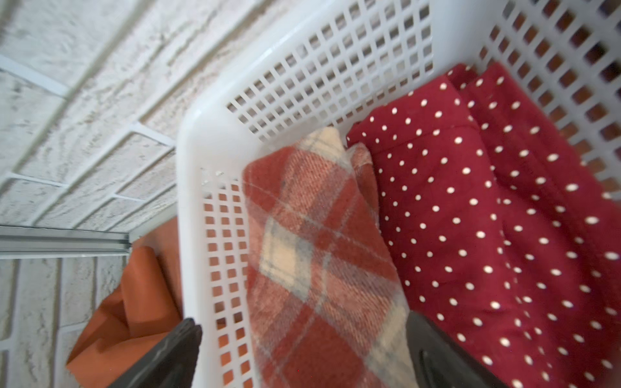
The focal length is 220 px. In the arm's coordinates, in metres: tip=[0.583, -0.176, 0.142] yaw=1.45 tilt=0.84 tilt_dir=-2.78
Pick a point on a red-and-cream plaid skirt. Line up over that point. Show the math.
Red-and-cream plaid skirt: pixel (312, 262)
Where the gripper would land: (337, 305)
Offset right in the picture ≈ -0.017 m
Offset up in the picture ≈ 0.023 m
Picture right, in the arm's axes = (cos(yaw), sin(yaw)) = (cos(1.45), sin(1.45)) = (0.121, 0.993)
Picture up, in the arm's axes = (-sin(yaw), cos(yaw)) = (-0.993, 0.121)
Move = offset right * picture right + offset up * picture up = -0.017 * (0.121, 0.993) + 0.023 * (-0.993, 0.121) = (-0.025, -0.014) m
Goal = tip + move = (0.583, -0.176) + (-0.025, -0.014) = (0.558, -0.190) m
Distance to move = sqrt((-0.025)^2 + (-0.014)^2) = 0.029 m
Lined up before moving (within 0.02 m)? 0.029 >= 0.02, so no
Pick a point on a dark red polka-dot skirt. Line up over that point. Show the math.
Dark red polka-dot skirt: pixel (471, 218)
Where the gripper would land: (337, 305)
Offset right in the picture ≈ 0.075 m
Offset up in the picture ≈ 0.046 m
Picture right, in the arm's axes = (cos(yaw), sin(yaw)) = (cos(1.45), sin(1.45)) = (0.121, 0.993)
Picture up, in the arm's axes = (-sin(yaw), cos(yaw)) = (-0.993, 0.121)
Move = offset right * picture right + offset up * picture up = 0.075 * (0.121, 0.993) + 0.046 * (-0.993, 0.121) = (-0.037, 0.080) m
Goal = tip + move = (0.583, -0.176) + (-0.037, 0.080) = (0.546, -0.096) m
Distance to move = sqrt((-0.037)^2 + 0.080^2) = 0.088 m
Lined up before moving (within 0.02 m)? 0.088 >= 0.02, so no
